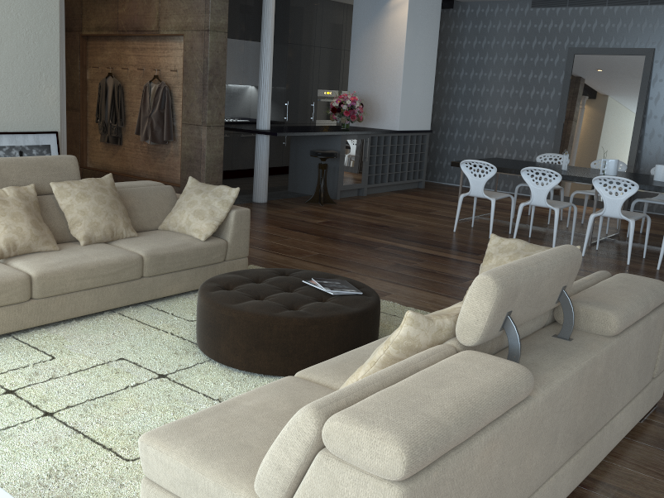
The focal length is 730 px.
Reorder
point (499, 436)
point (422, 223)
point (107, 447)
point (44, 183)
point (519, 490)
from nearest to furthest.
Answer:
point (499, 436) → point (519, 490) → point (107, 447) → point (44, 183) → point (422, 223)

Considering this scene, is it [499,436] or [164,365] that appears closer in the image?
[499,436]

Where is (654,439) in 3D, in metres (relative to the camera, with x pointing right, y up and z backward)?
(1.48, -0.88, -3.47)

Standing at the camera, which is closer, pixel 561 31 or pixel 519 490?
pixel 519 490

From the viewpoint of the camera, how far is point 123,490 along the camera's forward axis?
2.68 m

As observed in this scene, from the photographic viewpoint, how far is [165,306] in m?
4.86

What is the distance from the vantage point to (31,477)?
2705 millimetres

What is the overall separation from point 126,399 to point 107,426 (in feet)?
0.90

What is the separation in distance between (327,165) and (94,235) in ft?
18.4

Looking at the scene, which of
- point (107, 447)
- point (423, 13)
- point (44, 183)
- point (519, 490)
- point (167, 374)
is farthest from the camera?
point (423, 13)

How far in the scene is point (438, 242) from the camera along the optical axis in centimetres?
763

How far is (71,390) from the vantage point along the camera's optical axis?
3481 mm

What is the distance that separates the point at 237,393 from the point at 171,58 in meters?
5.64

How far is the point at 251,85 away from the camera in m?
12.1

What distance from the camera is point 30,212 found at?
4.53 m

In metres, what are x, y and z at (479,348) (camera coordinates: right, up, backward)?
(0.51, -0.35, -2.58)

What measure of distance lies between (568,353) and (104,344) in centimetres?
252

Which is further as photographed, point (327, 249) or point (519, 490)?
point (327, 249)

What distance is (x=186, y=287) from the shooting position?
16.7 feet

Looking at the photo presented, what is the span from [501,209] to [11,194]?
23.3 ft

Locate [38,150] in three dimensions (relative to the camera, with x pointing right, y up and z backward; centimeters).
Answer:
(-258, 86, -633)

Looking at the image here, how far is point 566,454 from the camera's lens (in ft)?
8.87

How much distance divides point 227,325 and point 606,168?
5792 mm
